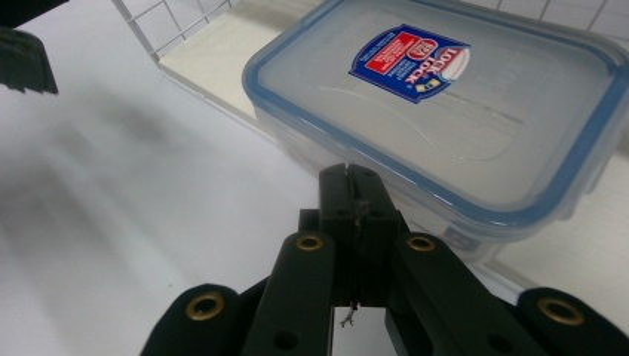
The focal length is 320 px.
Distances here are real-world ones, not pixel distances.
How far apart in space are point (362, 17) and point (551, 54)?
0.250ft

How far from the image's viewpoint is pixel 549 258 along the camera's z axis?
0.124 m

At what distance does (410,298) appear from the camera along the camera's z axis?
2.56 inches

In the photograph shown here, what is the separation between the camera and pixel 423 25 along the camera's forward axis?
0.136 metres

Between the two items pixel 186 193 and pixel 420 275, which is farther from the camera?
pixel 186 193

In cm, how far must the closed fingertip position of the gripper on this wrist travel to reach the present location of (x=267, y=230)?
6.4

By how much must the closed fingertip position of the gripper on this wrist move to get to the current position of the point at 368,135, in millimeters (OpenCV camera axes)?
(11, -24, 3)

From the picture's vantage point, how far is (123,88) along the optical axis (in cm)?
25.1

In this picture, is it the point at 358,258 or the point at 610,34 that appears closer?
the point at 358,258

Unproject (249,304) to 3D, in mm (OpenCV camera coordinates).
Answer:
(-12, 25, 63)

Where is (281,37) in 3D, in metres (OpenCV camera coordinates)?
(-0.015, -0.065, 0.147)

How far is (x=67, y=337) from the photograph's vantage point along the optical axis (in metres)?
0.149

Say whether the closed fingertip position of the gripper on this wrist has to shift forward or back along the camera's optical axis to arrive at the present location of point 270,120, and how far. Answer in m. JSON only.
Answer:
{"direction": "forward", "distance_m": 0.029}

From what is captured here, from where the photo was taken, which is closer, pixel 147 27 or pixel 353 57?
pixel 353 57

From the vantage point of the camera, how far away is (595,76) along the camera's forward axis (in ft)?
0.362

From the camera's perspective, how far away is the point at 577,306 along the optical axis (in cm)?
5.7

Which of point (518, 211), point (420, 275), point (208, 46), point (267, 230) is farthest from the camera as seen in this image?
point (208, 46)

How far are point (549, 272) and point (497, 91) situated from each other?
71 millimetres

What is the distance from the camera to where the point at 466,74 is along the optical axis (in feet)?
0.397

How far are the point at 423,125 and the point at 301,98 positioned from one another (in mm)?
48

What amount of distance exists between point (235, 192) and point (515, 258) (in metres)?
0.138

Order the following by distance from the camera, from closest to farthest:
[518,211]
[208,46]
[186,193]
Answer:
[518,211] → [186,193] → [208,46]

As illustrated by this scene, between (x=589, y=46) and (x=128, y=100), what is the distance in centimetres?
27.1

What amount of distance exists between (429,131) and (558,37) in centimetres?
5.9

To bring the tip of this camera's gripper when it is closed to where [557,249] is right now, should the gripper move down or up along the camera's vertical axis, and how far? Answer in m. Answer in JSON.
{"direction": "down", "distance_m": 0.020}

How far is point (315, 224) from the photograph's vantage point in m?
0.088

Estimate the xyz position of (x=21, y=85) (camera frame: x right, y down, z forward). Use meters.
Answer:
(-0.130, -0.042, 0.143)
